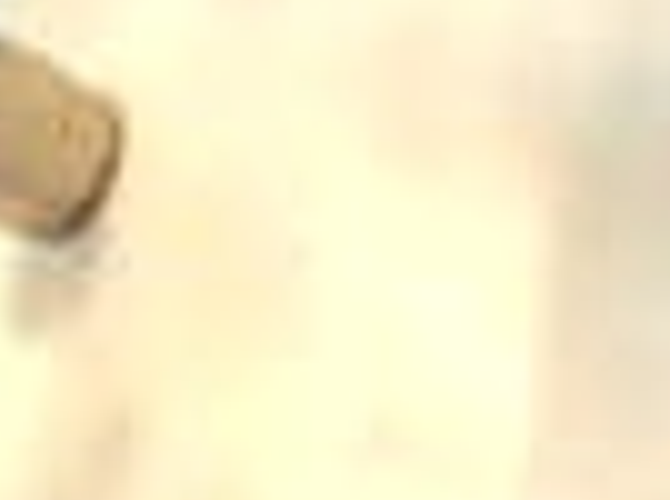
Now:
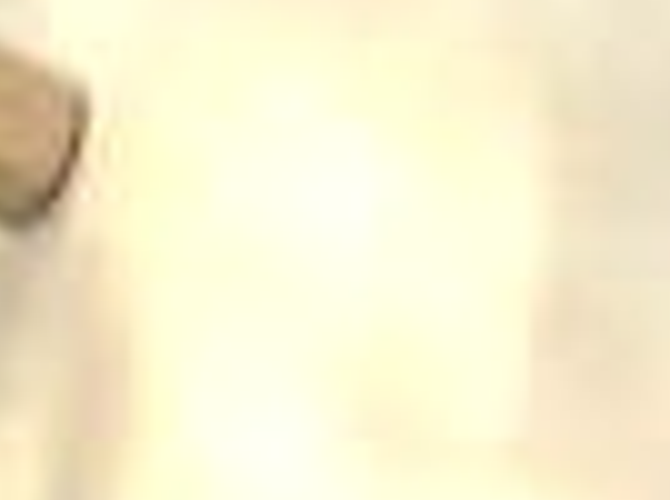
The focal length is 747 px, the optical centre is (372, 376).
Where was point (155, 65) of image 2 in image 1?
[184, 85]
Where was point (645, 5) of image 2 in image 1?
[662, 66]
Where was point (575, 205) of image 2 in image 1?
[588, 259]
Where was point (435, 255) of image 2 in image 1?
[451, 300]
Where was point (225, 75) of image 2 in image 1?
[249, 109]
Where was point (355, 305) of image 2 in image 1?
[371, 344]
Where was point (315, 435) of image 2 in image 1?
[329, 468]
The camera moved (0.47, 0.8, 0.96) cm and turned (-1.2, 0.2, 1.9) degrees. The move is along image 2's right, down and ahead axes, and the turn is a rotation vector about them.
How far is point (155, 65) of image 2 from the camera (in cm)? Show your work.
Same point in image 1: (184, 85)
Lens distortion: too large to triangulate
Depth by eye ≈ 37.8 cm
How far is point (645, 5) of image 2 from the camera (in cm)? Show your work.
Same point in image 1: (662, 66)
Lens distortion: too large to triangulate
Depth by eye ≈ 21.6 cm
